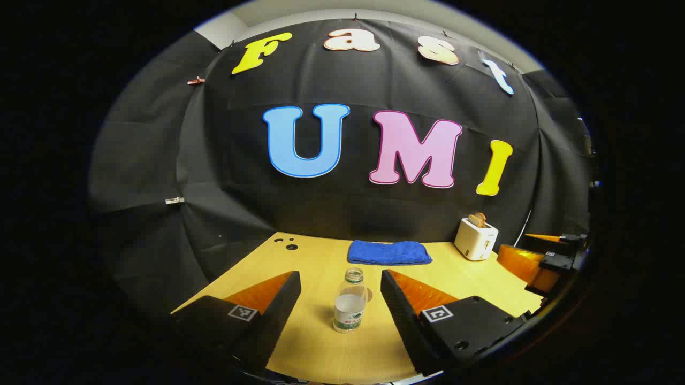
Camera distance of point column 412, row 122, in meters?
0.529 meters
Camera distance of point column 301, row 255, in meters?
0.611 meters
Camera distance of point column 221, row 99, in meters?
0.523 meters
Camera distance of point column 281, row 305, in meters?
0.096 meters
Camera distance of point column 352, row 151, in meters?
0.590 meters
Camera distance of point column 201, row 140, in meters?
0.571 meters
